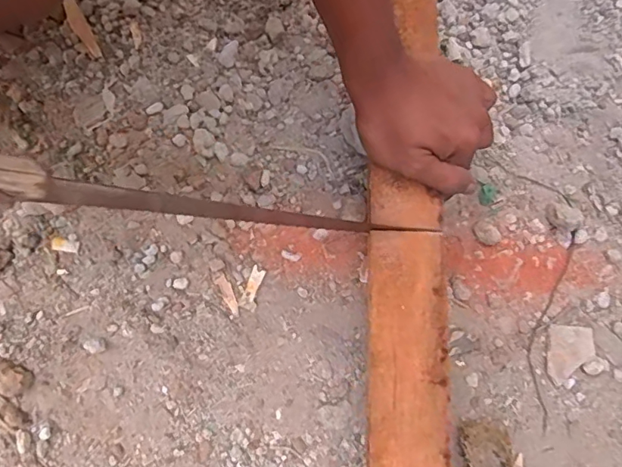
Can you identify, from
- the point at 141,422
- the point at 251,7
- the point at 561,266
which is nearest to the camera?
the point at 141,422

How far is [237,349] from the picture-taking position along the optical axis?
40.0 cm

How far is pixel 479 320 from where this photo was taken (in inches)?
16.47

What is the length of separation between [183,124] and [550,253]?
1.155 ft

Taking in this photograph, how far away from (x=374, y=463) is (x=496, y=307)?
6.89 inches

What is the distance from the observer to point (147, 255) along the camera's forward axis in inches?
16.37

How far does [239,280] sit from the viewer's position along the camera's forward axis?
410 mm

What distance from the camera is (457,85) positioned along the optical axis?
0.378 m

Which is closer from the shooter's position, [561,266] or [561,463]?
[561,463]

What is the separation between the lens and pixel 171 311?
0.407 meters

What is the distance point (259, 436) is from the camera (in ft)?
1.258

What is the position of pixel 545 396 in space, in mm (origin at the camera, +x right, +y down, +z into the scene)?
(194, 135, 408)

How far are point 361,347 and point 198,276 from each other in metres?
0.151

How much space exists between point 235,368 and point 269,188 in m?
0.157

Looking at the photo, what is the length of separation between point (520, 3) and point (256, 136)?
0.291 meters

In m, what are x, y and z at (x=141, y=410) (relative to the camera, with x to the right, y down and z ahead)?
(-0.137, 0.143, 0.387)

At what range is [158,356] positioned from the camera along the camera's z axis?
1.304ft

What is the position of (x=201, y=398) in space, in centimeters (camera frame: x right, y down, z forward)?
(-8.9, 13.3, 38.9)

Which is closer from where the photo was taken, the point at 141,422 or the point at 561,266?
the point at 141,422

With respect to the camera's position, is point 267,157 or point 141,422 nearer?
point 141,422

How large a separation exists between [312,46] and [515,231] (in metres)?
0.260

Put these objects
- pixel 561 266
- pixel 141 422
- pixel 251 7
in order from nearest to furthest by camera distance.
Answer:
pixel 141 422
pixel 561 266
pixel 251 7

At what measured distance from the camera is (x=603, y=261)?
441 millimetres
